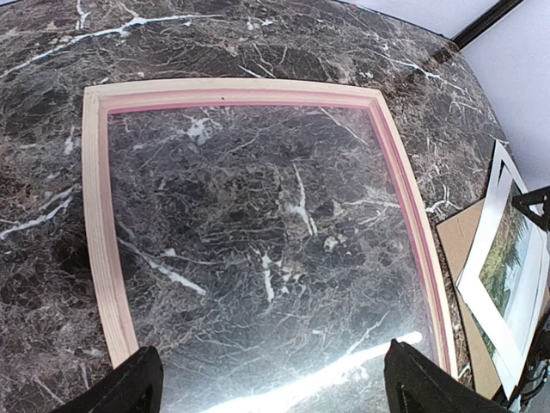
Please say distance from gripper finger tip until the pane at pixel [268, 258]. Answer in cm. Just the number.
15.3
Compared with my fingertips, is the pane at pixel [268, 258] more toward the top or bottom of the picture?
top
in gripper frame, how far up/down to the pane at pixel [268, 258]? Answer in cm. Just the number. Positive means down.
5.1
